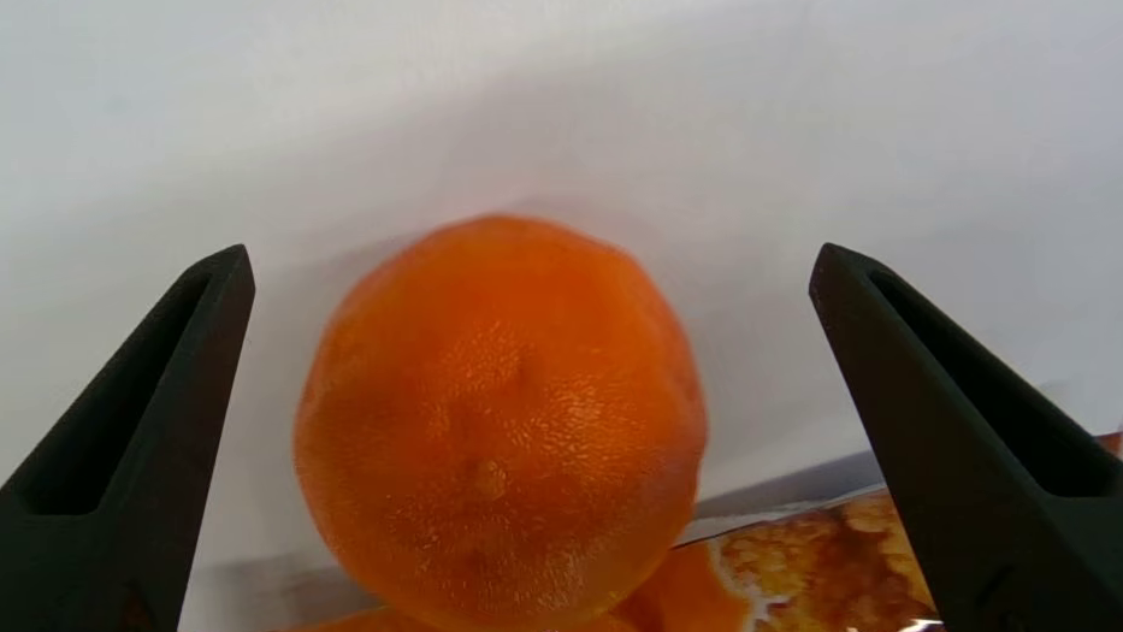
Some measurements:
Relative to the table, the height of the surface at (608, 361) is 6.8 cm.
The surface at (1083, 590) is 11.9 cm above the table.
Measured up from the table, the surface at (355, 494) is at 6.8 cm.
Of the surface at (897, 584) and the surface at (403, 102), the surface at (897, 584) is higher.
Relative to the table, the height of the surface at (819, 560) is 3.3 cm.
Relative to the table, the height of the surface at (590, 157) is 0.0 cm.
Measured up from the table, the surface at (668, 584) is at 2.9 cm.
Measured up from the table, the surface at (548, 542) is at 7.3 cm.
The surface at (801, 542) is 2.9 cm above the table.
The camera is 18.0 cm above the table.
